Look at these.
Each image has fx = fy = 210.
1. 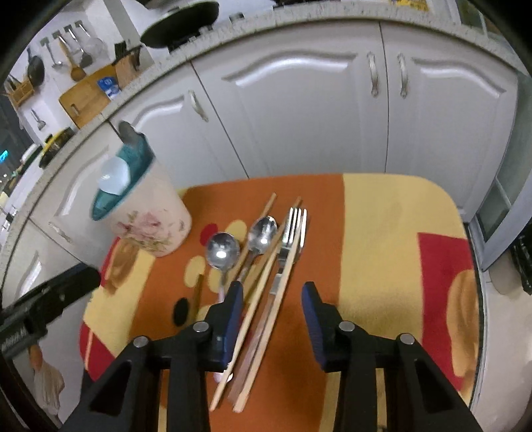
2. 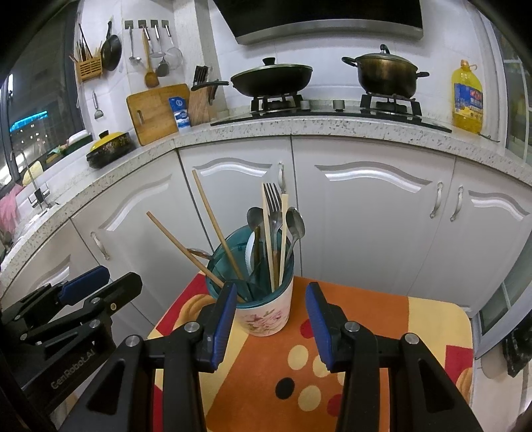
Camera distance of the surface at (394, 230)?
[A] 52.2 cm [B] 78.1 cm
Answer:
A
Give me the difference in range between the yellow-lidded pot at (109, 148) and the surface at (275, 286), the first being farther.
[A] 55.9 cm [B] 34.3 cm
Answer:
B
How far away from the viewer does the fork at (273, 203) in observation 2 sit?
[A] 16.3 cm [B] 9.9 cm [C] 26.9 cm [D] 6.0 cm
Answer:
C
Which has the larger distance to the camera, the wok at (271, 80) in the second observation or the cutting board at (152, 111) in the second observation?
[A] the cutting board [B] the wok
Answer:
A
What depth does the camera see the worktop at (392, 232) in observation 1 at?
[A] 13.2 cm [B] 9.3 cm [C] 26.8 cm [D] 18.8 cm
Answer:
D
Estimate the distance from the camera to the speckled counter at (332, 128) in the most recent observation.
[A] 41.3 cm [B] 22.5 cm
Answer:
A
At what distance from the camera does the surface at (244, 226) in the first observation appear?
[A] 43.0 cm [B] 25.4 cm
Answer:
B
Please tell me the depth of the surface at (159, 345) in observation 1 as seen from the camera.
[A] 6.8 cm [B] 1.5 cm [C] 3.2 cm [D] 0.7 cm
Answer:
A
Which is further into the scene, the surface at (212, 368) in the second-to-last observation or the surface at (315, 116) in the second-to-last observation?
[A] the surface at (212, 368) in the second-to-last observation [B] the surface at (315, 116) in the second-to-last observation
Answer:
B
